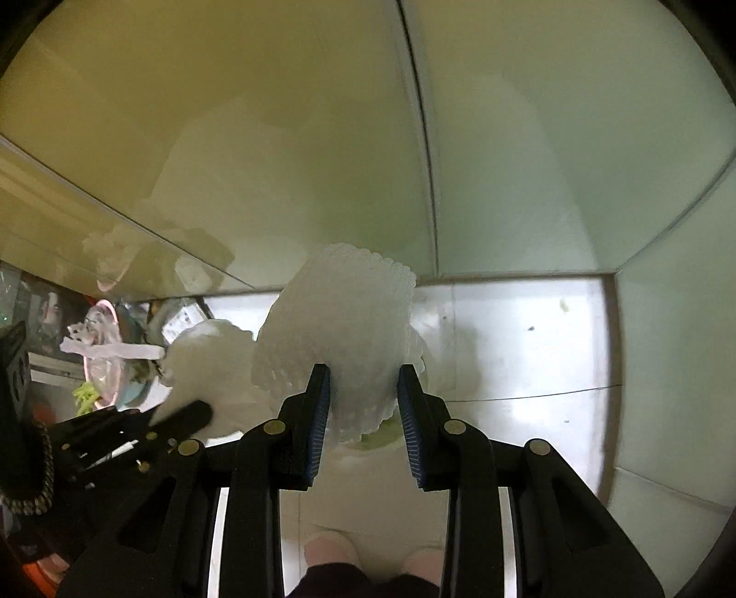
How far is the surface at column 281, row 283 from me, looking through this camera?
Answer: ~0.491 metres.
Quick check: how far is the surface at column 211, row 266 from the surface at column 232, row 126?
Answer: ~0.300 metres.
Which is closer: the surface at column 549, row 198, the surface at column 469, row 135?
Answer: The surface at column 469, row 135.
